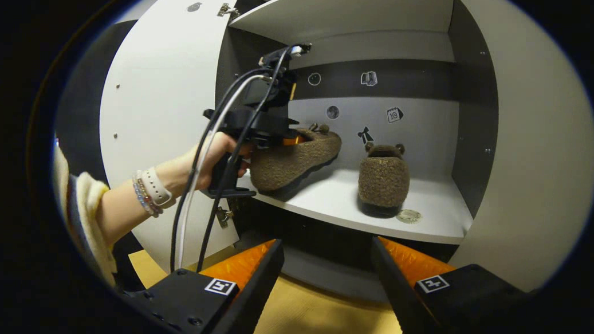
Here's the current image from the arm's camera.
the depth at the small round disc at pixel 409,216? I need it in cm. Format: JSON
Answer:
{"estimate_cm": 20.8}
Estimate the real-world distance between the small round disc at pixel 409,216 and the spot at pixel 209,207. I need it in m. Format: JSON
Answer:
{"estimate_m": 0.397}
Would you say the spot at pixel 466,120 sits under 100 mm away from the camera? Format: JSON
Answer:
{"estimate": false}
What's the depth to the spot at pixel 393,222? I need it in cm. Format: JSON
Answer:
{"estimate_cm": 20.2}
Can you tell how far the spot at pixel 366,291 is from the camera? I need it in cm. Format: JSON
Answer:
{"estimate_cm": 25.1}
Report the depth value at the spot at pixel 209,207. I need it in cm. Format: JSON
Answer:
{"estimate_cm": 37.9}
